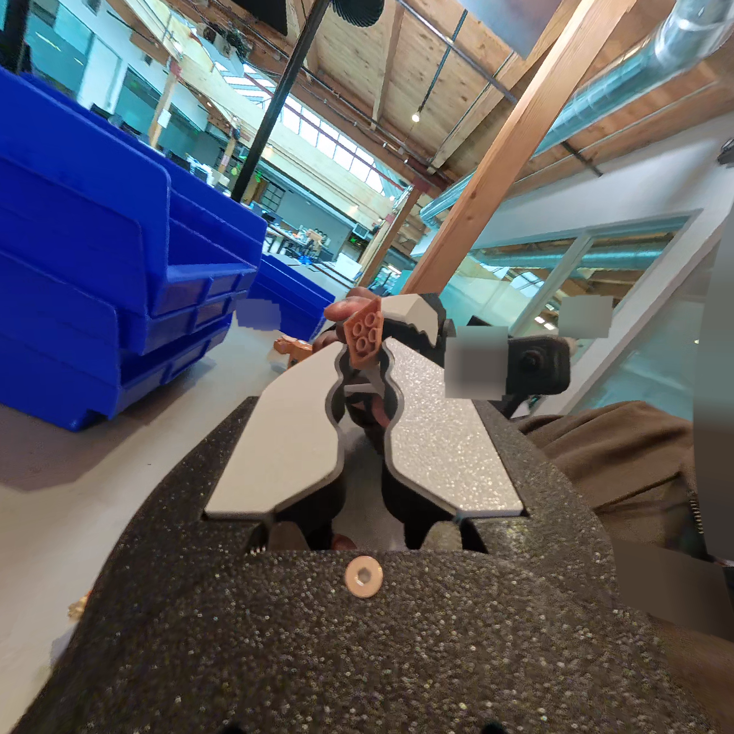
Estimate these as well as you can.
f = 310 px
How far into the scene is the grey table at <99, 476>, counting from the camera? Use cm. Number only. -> 19.2
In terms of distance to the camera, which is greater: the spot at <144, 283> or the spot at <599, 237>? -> spot at <599, 237>
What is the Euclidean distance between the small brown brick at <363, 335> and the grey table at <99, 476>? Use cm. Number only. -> 19.4
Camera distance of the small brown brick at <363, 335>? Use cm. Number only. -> 13.3
